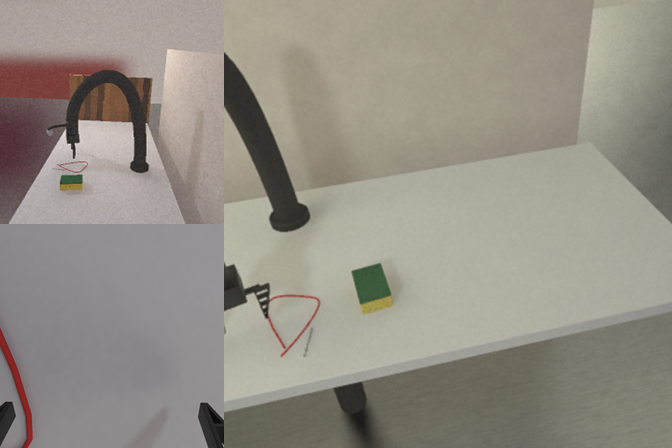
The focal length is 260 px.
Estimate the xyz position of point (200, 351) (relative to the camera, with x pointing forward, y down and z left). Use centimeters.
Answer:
(14.9, 0.9, -5.2)

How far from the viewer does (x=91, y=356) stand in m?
0.154

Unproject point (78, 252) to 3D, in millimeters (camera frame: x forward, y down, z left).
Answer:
(126, -40, 16)

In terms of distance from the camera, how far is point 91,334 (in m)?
0.147

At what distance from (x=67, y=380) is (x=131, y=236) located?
0.302 ft

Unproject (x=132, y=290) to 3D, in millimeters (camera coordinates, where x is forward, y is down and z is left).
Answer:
(134, -24, -11)

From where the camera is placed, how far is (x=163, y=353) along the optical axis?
0.151 metres

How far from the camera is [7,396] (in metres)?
0.170

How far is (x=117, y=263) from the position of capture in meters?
0.128

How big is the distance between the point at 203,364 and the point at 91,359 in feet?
0.219

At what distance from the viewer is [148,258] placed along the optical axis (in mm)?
126

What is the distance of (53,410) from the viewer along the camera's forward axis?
17.5cm

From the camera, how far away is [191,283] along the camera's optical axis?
0.429 feet

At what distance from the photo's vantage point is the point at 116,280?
132mm
